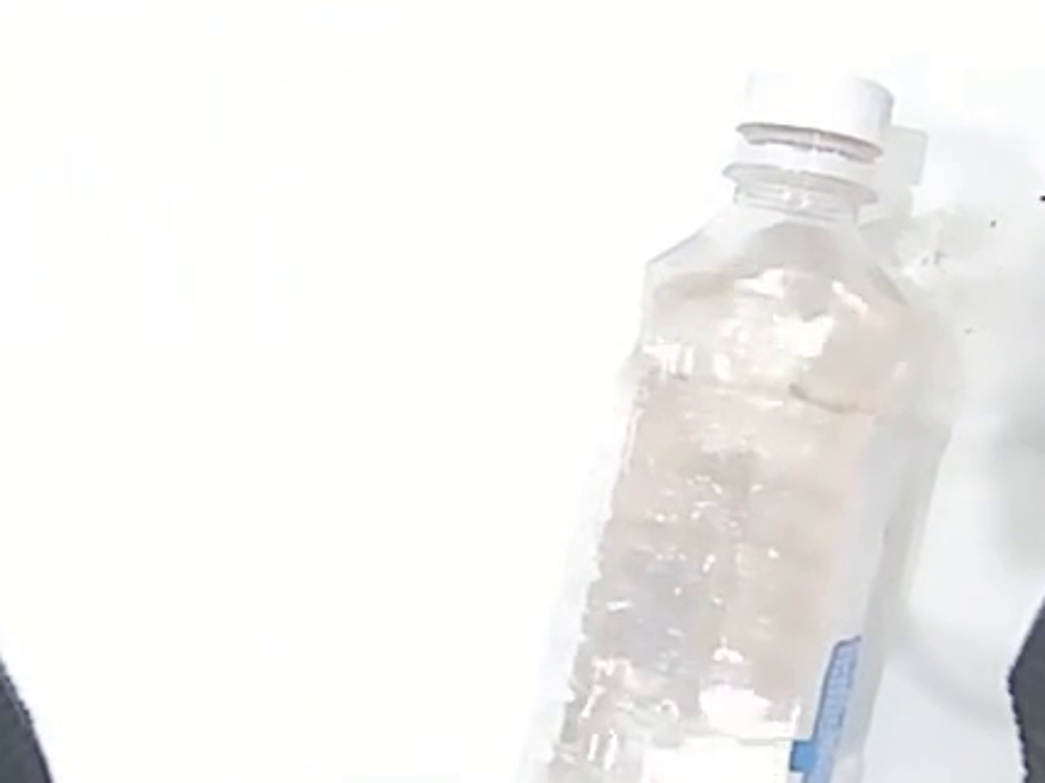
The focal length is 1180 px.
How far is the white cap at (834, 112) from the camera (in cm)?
22.5
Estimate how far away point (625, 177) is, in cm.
28.4
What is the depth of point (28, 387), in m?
0.354
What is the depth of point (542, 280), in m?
0.293
